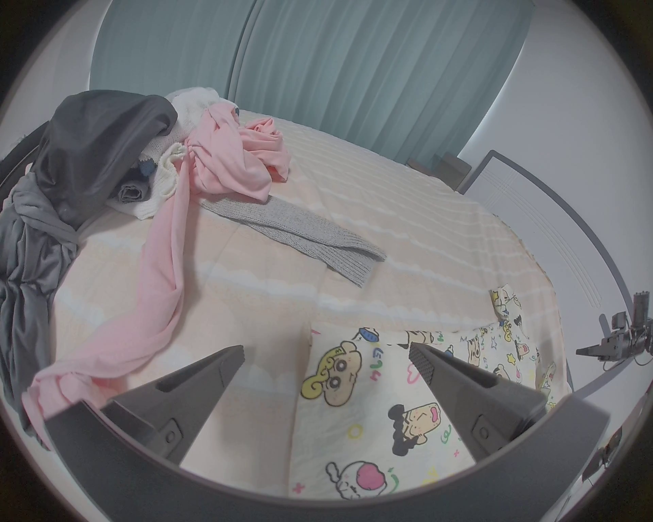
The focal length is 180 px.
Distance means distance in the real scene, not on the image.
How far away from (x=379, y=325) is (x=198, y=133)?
0.932 feet

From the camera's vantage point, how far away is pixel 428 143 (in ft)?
3.703

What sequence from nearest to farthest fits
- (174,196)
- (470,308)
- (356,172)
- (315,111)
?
(174,196) → (470,308) → (356,172) → (315,111)

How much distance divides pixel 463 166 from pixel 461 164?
0.103ft

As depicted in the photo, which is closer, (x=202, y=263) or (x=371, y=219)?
(x=202, y=263)

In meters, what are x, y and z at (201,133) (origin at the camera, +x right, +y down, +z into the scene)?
(-0.138, -0.142, 0.143)

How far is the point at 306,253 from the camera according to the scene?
0.191 metres

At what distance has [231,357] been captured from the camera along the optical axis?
0.257 feet

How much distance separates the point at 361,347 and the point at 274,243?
0.135m

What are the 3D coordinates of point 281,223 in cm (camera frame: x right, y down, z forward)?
(-5.0, -4.3, 19.4)

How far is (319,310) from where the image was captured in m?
0.152

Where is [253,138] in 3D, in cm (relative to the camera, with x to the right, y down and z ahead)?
(-9.9, -16.9, 20.1)

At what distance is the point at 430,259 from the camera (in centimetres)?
28.8

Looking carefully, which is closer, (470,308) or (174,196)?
(174,196)

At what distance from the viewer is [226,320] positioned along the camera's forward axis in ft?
0.391

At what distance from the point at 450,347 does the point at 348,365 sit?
0.137m

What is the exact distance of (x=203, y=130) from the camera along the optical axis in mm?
144

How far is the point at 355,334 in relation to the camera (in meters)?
0.135

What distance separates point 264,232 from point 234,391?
0.509ft

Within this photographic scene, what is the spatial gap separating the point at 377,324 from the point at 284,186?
24.8 cm

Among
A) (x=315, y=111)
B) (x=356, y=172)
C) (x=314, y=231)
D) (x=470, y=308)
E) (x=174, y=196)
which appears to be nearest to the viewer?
(x=174, y=196)

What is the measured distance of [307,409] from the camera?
0.093m

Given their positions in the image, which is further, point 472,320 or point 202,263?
point 472,320
